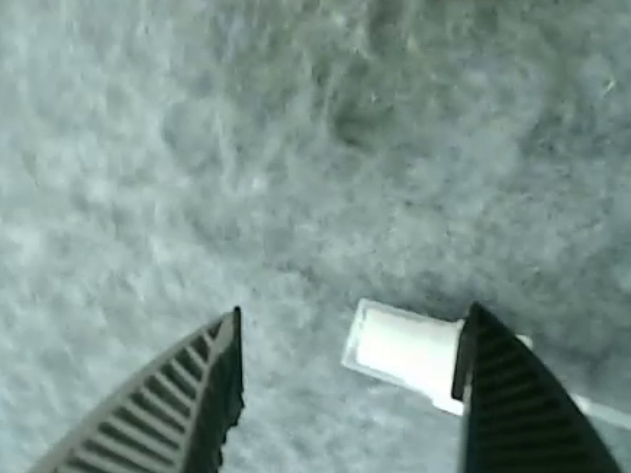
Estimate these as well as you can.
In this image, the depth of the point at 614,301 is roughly 16 centimetres.
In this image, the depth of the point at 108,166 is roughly 18 centimetres.
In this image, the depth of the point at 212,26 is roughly 17 centimetres.
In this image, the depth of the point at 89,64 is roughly 17 centimetres.
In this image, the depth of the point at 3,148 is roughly 18 centimetres.
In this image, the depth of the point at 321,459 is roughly 18 centimetres.
